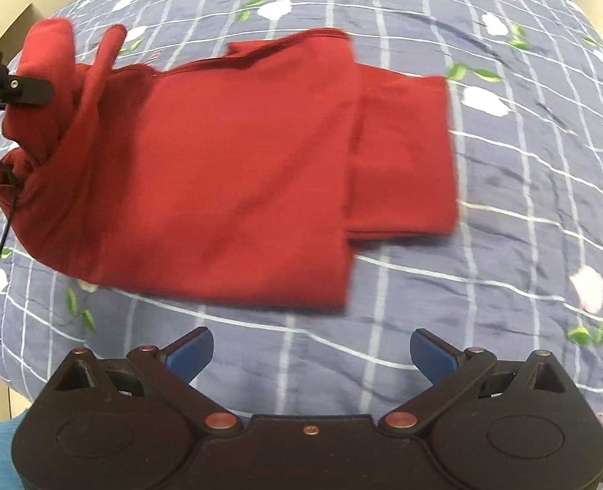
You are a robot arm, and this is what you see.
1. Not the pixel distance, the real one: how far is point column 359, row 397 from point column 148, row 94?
359mm
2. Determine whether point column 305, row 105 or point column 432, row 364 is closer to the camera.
point column 432, row 364
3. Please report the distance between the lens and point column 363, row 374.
202mm
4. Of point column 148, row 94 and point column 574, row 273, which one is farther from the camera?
point column 148, row 94
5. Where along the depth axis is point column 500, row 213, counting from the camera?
219mm
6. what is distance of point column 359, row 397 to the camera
197mm
